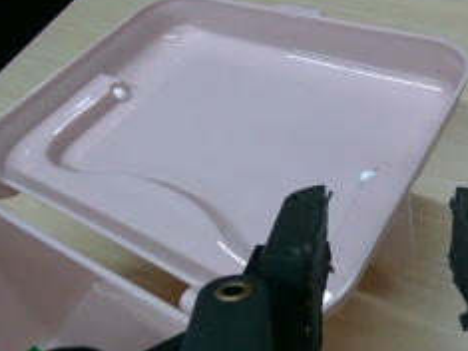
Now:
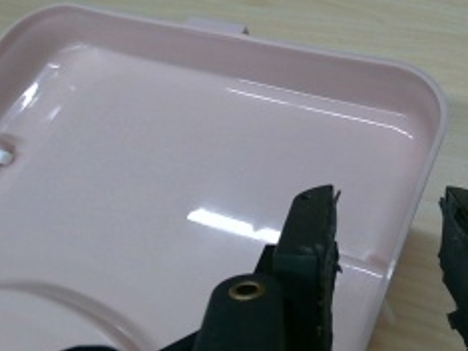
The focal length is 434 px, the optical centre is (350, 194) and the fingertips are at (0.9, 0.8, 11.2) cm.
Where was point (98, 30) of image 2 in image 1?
[207, 14]
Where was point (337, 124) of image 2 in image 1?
[382, 88]
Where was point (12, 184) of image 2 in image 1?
[127, 114]
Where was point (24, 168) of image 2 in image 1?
[136, 105]
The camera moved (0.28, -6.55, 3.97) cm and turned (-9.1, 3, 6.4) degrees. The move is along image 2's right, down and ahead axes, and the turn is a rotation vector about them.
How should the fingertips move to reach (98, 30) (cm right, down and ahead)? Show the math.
Match in image 1: (207, 14)
Lens distortion: small
With the camera's turn undone = (207, 14) rotated by (9.1, -3, -6.4) degrees = (143, -57)
Shift in y = -57 - 30 = -87 px
Pixels from centre = -57 - 194 = -251 px
Depth = (focal length * move down - pixels from centre * move ahead) / shift = (434 * (-6.55) - (-251) * 3.97) / (-87) = (-2842.7 - (-996.47)) / (-87) = -1846.23 / (-87) = 21.2 cm
Right of the camera ~ -12.5 cm
Down from the camera ~ -8.0 cm
From the fingertips = (right, down, depth) - fingertips = (-12.5, -8.0, 21.2) - (0.9, 0.8, 11.2) = (-13.4, -8.8, 10.0) cm
If I closed now, would that point be between the fingertips? no
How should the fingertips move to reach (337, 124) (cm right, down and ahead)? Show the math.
Match in image 1: (382, 88)
Lens distortion: small
With the camera's turn undone = (382, 88) rotated by (9.1, -3, -6.4) degrees = (344, 10)
Shift in y = 10 - 124 = -114 px
Pixels from centre = 10 - 194 = -184 px
Depth = (focal length * move down - pixels from centre * move ahead) / shift = (434 * (-6.55) - (-184) * 3.97) / (-114) = (-2842.7 - (-730.48)) / (-114) = -2112.22 / (-114) = 18.5 cm
Right of the camera = (x - centre x) * depth / focal length = (337 - 350) * 18.5 / 434 = -0.6 cm
Down from the camera = (y - centre y) * depth / focal length = (124 - 194) * 18.5 / 434 = -3.0 cm
From the fingertips = (right, down, depth) - fingertips = (-0.6, -3.0, 18.5) - (0.9, 0.8, 11.2) = (-1.5, -3.8, 7.3) cm
If I closed now, would that point be between the fingertips? no
